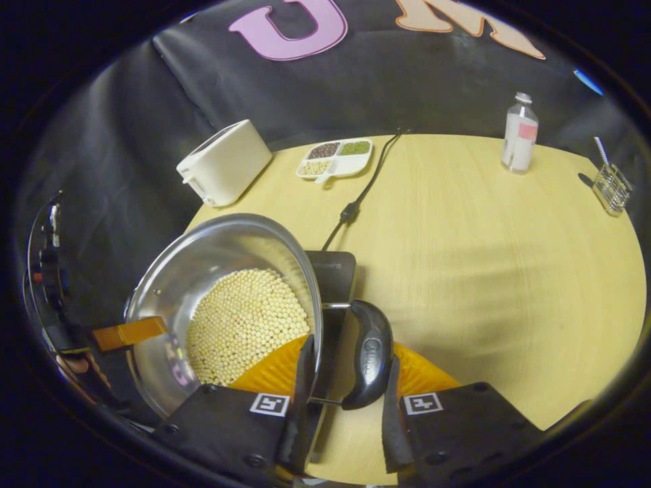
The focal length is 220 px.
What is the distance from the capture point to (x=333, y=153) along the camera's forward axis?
1.535 ft

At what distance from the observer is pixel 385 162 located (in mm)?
422

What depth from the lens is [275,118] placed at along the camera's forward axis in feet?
1.94

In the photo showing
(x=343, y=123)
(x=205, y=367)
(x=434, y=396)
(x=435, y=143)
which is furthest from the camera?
(x=343, y=123)

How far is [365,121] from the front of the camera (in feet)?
1.72

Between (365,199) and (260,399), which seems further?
(365,199)

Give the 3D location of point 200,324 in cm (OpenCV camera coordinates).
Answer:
(-16.5, 11.6, 23.4)

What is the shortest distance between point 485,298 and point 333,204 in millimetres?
299

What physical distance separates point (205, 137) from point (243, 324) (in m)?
0.77

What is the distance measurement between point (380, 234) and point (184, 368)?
0.35 metres

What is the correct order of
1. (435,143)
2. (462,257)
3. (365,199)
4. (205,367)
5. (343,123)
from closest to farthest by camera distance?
(205,367) → (462,257) → (365,199) → (435,143) → (343,123)

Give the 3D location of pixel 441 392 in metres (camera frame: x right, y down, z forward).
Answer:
(0.046, 0.070, 0.061)

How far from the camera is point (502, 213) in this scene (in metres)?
0.26

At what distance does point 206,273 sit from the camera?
0.878ft

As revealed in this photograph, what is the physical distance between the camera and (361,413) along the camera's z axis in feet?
0.53

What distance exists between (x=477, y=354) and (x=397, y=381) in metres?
0.16

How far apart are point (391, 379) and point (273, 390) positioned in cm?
5.6

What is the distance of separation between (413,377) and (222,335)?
21.7 cm

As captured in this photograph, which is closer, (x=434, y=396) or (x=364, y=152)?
(x=434, y=396)

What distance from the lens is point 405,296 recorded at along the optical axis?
243 millimetres

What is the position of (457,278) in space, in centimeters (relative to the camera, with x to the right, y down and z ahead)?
(16.1, 4.8, 23.0)

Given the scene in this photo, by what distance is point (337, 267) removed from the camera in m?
0.24

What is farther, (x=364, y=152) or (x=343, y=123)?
(x=343, y=123)
